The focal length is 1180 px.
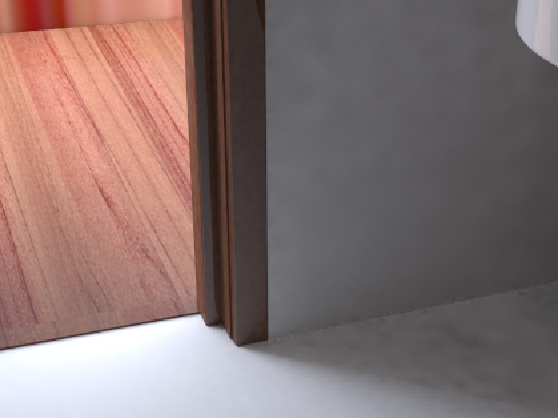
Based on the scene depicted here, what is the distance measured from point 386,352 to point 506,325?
24 cm

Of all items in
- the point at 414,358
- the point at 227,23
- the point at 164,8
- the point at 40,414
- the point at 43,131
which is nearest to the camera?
the point at 227,23

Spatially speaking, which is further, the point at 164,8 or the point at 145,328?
the point at 164,8

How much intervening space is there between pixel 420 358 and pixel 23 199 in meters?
0.95

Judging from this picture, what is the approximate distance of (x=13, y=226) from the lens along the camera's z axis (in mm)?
2436

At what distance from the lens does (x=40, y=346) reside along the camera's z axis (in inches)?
82.3

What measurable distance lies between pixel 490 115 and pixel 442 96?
106 millimetres

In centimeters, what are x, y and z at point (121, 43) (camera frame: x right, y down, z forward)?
(-41, -44, 329)

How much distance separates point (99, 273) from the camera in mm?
2286

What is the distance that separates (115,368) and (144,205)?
21.7 inches

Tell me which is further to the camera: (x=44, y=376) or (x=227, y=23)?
(x=44, y=376)

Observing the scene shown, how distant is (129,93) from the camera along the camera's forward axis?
3.00 m

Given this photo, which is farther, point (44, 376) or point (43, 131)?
point (43, 131)

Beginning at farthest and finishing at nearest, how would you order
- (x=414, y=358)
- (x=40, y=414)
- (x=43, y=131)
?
(x=43, y=131) → (x=414, y=358) → (x=40, y=414)

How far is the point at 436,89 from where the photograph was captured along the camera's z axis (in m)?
1.97

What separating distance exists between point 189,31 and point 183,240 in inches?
23.9

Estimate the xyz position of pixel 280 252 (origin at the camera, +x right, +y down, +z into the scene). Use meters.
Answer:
(0.00, 0.07, 2.02)

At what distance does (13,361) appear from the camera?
2.05m

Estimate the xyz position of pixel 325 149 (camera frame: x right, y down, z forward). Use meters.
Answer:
(0.08, -0.10, 1.95)

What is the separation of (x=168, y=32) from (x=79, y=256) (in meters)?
1.17

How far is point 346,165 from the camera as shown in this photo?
1982 millimetres

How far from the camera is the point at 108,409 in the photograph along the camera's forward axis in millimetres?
1939

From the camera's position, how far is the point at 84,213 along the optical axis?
2.49 meters
